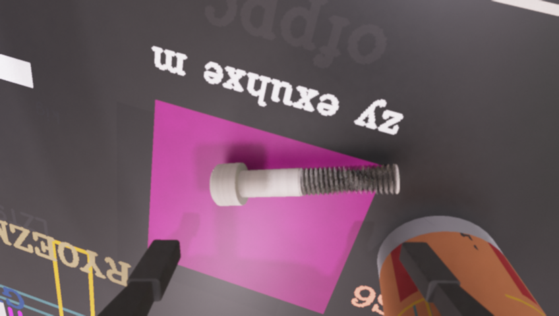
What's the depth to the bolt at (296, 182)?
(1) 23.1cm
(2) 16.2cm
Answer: 2
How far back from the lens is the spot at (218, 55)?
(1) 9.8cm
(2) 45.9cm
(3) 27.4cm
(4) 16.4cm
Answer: 4
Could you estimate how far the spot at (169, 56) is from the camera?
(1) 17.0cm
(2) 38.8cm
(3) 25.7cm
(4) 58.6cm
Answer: 1
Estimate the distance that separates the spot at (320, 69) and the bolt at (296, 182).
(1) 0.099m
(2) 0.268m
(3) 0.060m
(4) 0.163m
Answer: 3
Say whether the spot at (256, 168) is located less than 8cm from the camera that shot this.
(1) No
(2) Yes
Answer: 1
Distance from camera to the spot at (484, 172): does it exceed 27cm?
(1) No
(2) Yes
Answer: 1
